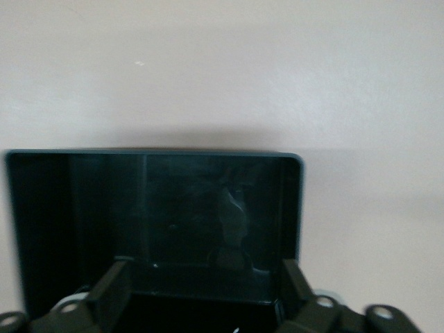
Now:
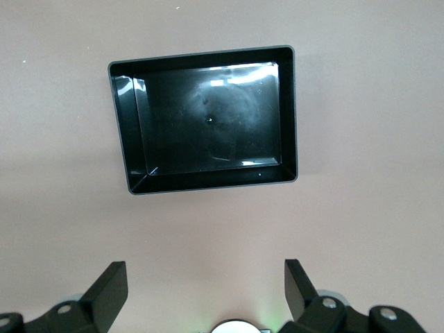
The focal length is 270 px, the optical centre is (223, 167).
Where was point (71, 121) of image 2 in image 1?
out of view
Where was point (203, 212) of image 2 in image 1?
out of view
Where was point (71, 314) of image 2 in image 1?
on the gripper
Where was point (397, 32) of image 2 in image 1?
out of view
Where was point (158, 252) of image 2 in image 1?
out of view
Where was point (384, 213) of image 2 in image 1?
out of view
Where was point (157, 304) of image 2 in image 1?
out of view
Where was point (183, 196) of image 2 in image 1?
hidden
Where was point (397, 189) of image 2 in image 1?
out of view
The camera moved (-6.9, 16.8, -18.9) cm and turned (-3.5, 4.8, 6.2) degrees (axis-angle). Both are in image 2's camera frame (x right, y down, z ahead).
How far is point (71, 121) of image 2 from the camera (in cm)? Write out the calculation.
Same point in image 1: out of view, so can't triangulate
Depth by eye: about 57.8 cm
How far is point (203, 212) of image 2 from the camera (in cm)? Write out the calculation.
Same point in image 1: out of view, so can't triangulate
Depth by eye: about 62.1 cm
